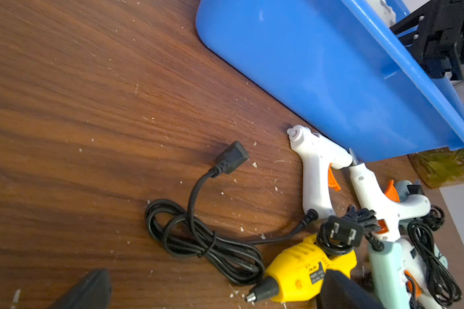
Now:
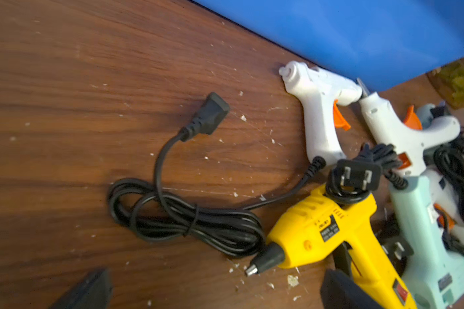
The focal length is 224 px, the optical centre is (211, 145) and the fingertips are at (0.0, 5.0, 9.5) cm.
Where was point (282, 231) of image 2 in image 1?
[279, 268]
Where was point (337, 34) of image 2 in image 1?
[337, 110]
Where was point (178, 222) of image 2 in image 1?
[199, 244]
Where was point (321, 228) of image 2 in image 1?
[310, 271]
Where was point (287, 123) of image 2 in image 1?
[289, 176]
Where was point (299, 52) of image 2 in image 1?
[304, 117]
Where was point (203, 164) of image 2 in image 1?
[219, 198]
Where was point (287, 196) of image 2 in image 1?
[283, 239]
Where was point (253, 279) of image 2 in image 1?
[248, 307]
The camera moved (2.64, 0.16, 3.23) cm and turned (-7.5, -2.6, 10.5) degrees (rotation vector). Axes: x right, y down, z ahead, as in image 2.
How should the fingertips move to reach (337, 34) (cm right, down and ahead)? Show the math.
Same point in image 1: (337, 110)
Lens distortion: small, but non-square pixels can throw off triangulation
Depth ~ 22.9 cm
Right of the camera ~ 12.9 cm
Down from the camera ~ -10.7 cm
From the fingertips = (right, down, depth) - fingertips = (12.9, -10.7, 22.9) - (0.0, 5.0, 9.5) = (12.9, -15.7, 13.4) cm
Is that point where the fingertips would close? no
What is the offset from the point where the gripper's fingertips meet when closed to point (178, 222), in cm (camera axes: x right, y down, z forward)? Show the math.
Same point in image 1: (199, 244)
Lens distortion: small
With the camera's turn undone = (199, 244) rotated by (7.5, 2.6, -10.5) degrees = (224, 210)
Shift in x = 224 - 178 = 46 px
Pixels from centre = 224 - 211 = 13 px
Depth = (focal length * move right - pixels from centre * move ahead) / shift = (224 * 2.64 - 13 * 3.23) / 46 = (591.36 - 41.99) / 46 = 549.37 / 46 = 11.9 cm
Right of the camera ~ -1.8 cm
Down from the camera ~ 3.8 cm
From the fingertips = (right, down, depth) - fingertips = (-1.8, 3.8, 11.9) - (0.0, 5.0, 9.5) = (-1.8, -1.2, 2.4) cm
Is that point where the fingertips would close? no
